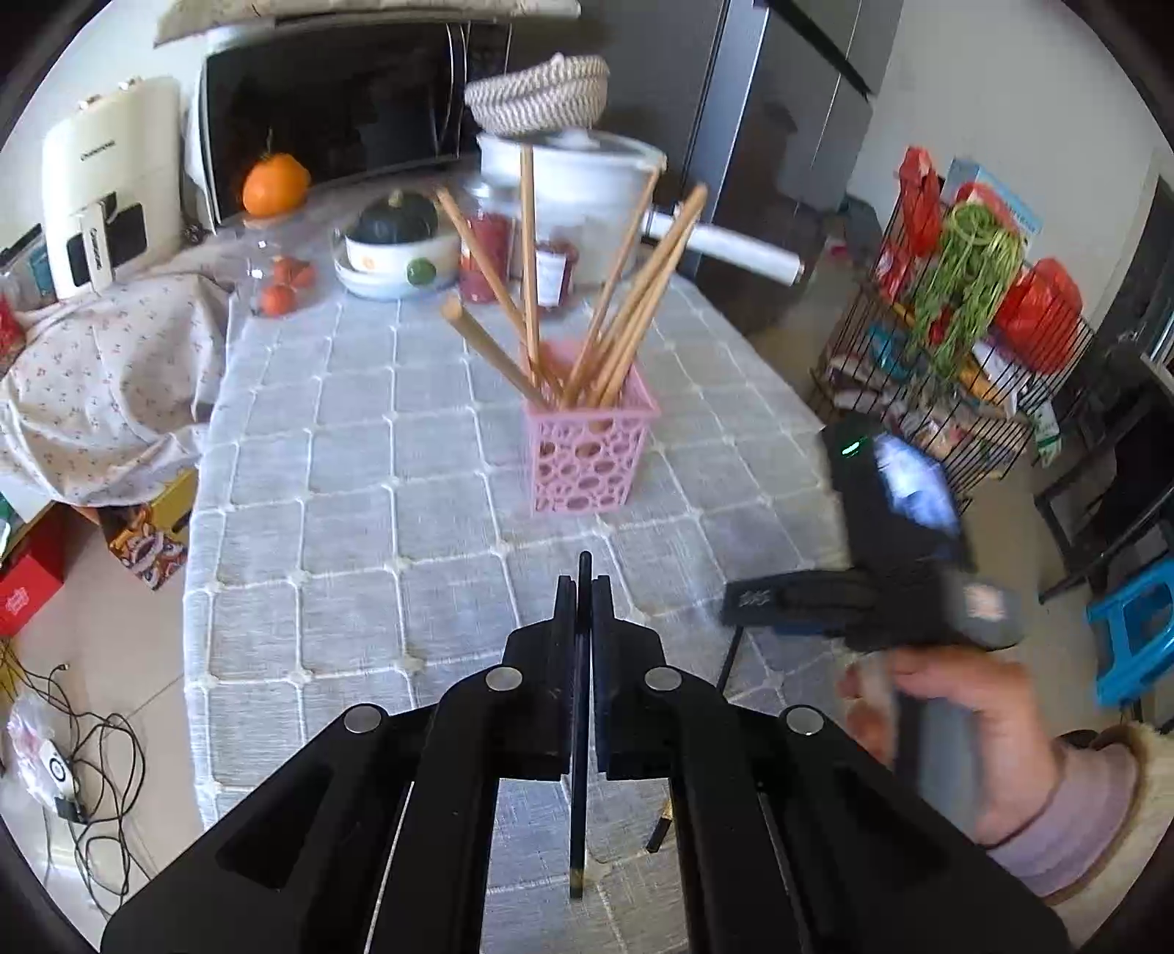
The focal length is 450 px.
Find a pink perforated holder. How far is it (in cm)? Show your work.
Location: (585, 455)
Edge pixels: (530, 444), (647, 435)
Span in the image = √((647 − 530)² + (444 − 435)²) = 117 px
Physical span ≈ 7.1 cm
Depth = focal length × physical span ÷ span in the image = 450 × 7.1 ÷ 117 = 27.3 cm
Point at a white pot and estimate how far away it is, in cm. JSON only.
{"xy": [588, 177], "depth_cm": 40.2}
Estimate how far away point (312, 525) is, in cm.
27.9
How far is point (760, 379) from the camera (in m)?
0.47
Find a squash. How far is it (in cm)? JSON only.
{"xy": [279, 180], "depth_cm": 31.4}
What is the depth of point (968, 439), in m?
0.46
